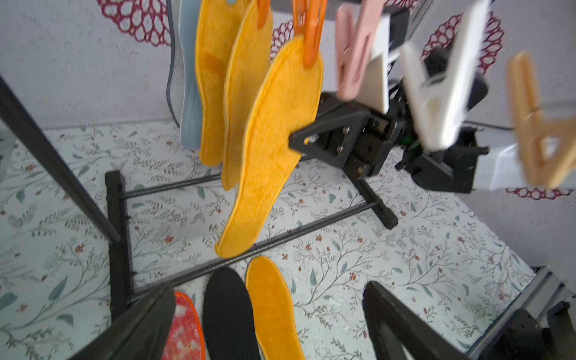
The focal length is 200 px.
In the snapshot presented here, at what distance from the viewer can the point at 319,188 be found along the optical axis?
524 millimetres

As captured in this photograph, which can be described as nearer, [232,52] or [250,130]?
[250,130]

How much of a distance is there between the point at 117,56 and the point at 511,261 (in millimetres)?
1111

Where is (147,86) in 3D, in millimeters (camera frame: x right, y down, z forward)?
(-332, -226, 528)

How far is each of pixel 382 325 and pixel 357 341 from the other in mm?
343

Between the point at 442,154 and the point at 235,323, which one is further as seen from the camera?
the point at 235,323

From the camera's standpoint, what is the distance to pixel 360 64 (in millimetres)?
157

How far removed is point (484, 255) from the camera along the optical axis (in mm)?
535

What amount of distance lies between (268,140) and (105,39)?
19.52 inches

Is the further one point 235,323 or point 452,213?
point 452,213

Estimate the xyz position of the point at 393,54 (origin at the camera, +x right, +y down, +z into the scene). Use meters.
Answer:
(0.107, -0.104, 0.179)

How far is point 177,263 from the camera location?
35.4 cm

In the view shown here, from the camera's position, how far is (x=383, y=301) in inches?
3.11

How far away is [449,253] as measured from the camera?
51.1 centimetres

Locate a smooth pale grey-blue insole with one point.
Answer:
(189,93)

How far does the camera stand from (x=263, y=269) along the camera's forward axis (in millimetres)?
369

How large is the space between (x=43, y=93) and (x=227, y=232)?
1.831 feet

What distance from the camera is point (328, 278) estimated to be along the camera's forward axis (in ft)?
1.281
